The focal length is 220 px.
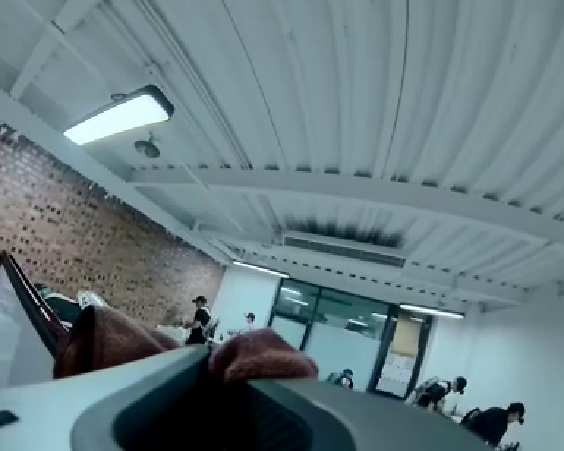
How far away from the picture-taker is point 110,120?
95.7 centimetres

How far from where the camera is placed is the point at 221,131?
157.2 centimetres

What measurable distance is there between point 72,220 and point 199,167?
154.8cm

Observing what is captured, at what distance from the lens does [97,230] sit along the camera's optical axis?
6.591 ft

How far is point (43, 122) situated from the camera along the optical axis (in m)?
1.24

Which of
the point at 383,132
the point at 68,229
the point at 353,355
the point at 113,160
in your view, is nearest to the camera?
the point at 383,132

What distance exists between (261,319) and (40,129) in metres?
4.49

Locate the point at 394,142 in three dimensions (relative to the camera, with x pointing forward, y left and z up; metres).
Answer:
(1.336, -0.703, 0.501)

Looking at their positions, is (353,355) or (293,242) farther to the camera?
(353,355)

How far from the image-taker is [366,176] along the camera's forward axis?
67.62 inches

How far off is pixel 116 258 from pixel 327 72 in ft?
9.65

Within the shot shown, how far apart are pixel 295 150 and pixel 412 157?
31.16 inches

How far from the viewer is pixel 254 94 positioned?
122.7 cm

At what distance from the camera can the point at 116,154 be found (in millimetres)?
2110

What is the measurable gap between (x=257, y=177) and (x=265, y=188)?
140 mm

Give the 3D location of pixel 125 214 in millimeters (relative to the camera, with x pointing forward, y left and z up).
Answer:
(2381, 1996, 179)

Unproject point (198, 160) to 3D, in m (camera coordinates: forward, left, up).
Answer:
(2.003, 0.781, 0.650)

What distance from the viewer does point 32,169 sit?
3.995ft

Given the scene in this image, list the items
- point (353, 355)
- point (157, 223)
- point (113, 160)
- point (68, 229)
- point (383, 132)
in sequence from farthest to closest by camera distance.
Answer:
point (353, 355) → point (157, 223) → point (113, 160) → point (68, 229) → point (383, 132)

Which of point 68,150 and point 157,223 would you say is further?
point 157,223

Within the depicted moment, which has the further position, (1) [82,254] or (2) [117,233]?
(2) [117,233]

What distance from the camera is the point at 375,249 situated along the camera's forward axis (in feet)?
7.81

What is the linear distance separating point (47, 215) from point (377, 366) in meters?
5.81
